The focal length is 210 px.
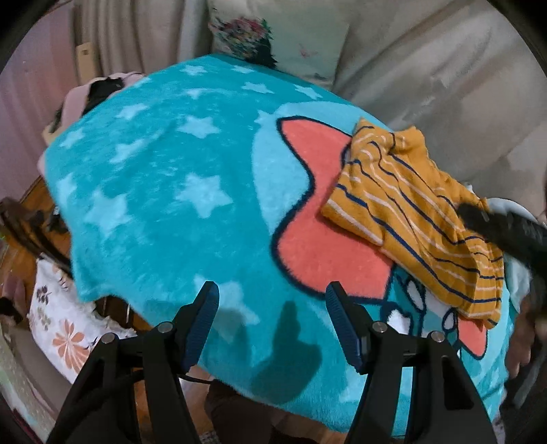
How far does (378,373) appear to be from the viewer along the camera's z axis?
0.048 meters

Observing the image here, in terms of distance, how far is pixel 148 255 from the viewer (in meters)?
0.167

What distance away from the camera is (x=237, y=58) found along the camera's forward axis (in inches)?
15.64

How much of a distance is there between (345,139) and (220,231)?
0.256m

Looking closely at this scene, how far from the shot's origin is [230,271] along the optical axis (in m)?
0.179

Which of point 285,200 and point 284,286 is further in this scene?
point 285,200

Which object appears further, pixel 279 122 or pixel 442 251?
pixel 279 122

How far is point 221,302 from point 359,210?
16.6cm

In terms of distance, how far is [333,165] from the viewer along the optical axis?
27.3cm

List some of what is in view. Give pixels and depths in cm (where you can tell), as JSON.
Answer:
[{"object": "floral cushion", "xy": [62, 328]}, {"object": "mustard-yellow striped small garment", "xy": [417, 212], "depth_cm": 24.1}, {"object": "turquoise star blanket", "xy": [164, 191], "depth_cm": 19.9}, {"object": "floral pillow", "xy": [277, 44]}]

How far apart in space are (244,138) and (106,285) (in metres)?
0.238

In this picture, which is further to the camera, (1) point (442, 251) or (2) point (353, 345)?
(1) point (442, 251)

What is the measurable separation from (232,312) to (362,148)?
25.0 cm

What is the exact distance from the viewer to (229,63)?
380 millimetres

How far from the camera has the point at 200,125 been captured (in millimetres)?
256

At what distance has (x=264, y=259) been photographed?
191 mm

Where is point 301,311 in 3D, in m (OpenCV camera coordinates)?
(0.025, 0.073, 0.175)

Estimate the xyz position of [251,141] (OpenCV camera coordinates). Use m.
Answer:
(-0.028, -0.115, 0.259)
